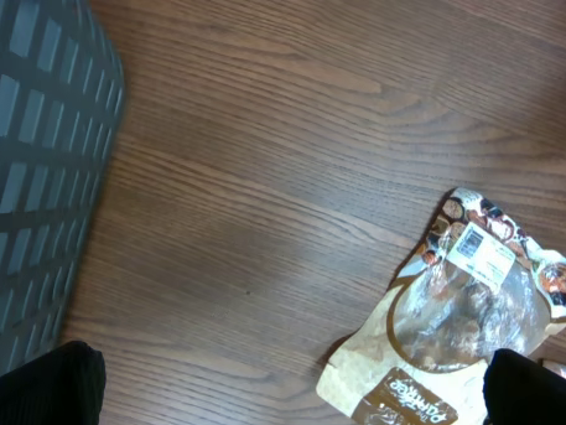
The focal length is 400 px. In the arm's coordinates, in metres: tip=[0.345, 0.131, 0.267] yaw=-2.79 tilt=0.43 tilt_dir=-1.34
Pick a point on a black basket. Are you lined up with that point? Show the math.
Black basket: pixel (10, 86)
Going straight down, the gripper lands at: (273, 252)
Error right in the picture ≈ -0.123 m
Error up in the picture ≈ 0.093 m
Picture right, in the arm's axes = (cos(yaw), sin(yaw)) = (cos(-2.79), sin(-2.79)) = (-0.939, -0.344)
Picture up, in the arm's axes = (-sin(yaw), cos(yaw)) = (0.344, -0.939)
Move = error right × picture right + error up × picture up = -0.123 × (-0.939, -0.344) + 0.093 × (0.344, -0.939) = (0.147, -0.045) m
New position = tip + move = (0.345, 0.131) + (0.147, -0.045) = (0.492, 0.086) m
Distance to move = √(0.147² + (-0.045)²) = 0.154 m
Lined up (within 0.02 m)? 0.154 ≥ 0.02, so no
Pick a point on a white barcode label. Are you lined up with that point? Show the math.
White barcode label: pixel (481, 255)
Going straight down, the gripper lands at: (273, 252)
Error right in the picture ≈ 0.178 m
Error up in the picture ≈ 0.002 m
Picture right, in the arm's axes = (cos(yaw), sin(yaw)) = (cos(-2.79), sin(-2.79)) = (-0.939, -0.344)
Picture up, in the arm's axes = (-sin(yaw), cos(yaw)) = (0.344, -0.939)
Move = error right × picture right + error up × picture up = 0.178 × (-0.939, -0.344) + 0.002 × (0.344, -0.939) = (-0.166, -0.063) m
New position = tip + move = (0.345, 0.131) + (-0.166, -0.063) = (0.179, 0.068) m
Distance to move = √((-0.166)² + (-0.063)²) = 0.178 m
Lined up (within 0.02 m)? 0.178 ≥ 0.02, so no
